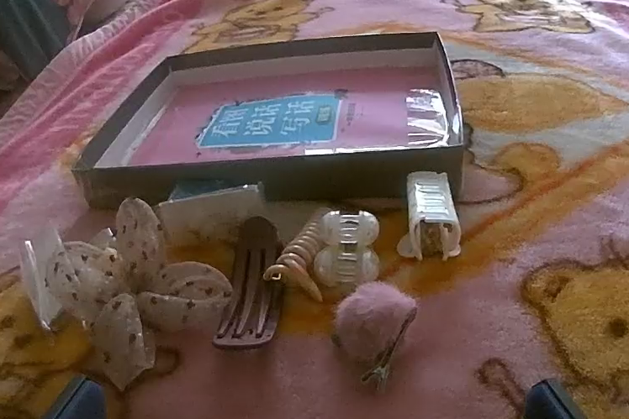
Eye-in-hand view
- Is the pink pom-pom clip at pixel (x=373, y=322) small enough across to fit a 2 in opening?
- yes
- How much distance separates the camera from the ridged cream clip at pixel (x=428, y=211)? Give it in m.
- 0.287 m
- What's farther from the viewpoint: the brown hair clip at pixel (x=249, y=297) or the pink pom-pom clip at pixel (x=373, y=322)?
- the brown hair clip
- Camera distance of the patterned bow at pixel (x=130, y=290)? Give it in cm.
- 28.6 cm
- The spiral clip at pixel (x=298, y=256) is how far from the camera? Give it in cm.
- 29.9 cm
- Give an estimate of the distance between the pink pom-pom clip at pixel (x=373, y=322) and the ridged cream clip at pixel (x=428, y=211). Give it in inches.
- 3.2 in
